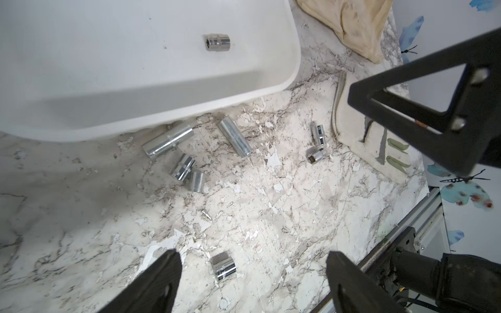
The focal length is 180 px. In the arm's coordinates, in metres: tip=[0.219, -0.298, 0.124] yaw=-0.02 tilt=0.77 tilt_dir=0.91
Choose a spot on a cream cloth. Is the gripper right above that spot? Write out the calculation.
Cream cloth: pixel (360, 130)
Spot straight below the gripper: (201, 220)
Offset right in the picture ~ 0.297 m
Offset up in the picture ~ 0.132 m
Picture right, in the arm's axes = (cos(yaw), sin(yaw)) = (cos(-0.02), sin(-0.02)) = (1.000, -0.020)
Picture up, in the arm's axes = (-sin(yaw), cos(yaw)) = (0.020, 1.000)
Move = offset right * picture right + offset up * picture up = 0.297 * (1.000, -0.020) + 0.132 * (0.020, 1.000) = (0.300, 0.126) m
Goal = tip + move = (0.219, -0.298) + (0.300, 0.126) = (0.519, -0.172) m
Length of the move = sqrt(0.300**2 + 0.126**2) = 0.325 m
Lined up (within 0.02 m)? 0.325 >= 0.02, so no
